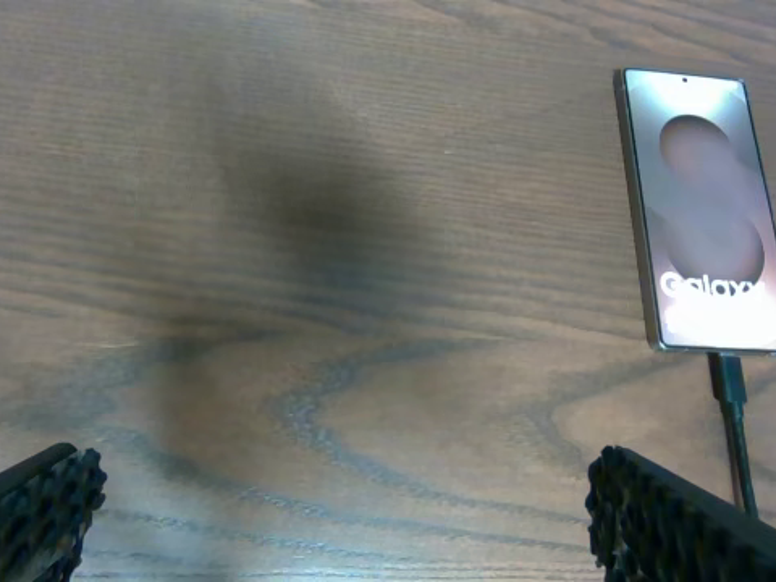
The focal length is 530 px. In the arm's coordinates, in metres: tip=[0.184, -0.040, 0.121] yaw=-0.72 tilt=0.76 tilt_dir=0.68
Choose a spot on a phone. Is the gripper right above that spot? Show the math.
Phone: pixel (713, 277)
Spot straight below the gripper: (291, 461)
Error right in the image ≈ 0.216 m
Error up in the image ≈ 0.092 m
Image right, in the arm's axes = (cos(yaw), sin(yaw)) = (cos(-0.72), sin(-0.72)) = (0.752, -0.659)
Image up, in the arm's axes = (-sin(yaw), cos(yaw)) = (0.659, 0.752)
Move = error right * image right + error up * image up = 0.216 * (0.752, -0.659) + 0.092 * (0.659, 0.752) = (0.223, -0.073) m
New position = tip + move = (0.184, -0.040) + (0.223, -0.073) = (0.407, -0.113) m
Distance to move = sqrt(0.223^2 + (-0.073)^2) = 0.235 m
Lined up (within 0.02 m)? 0.235 >= 0.02, so no
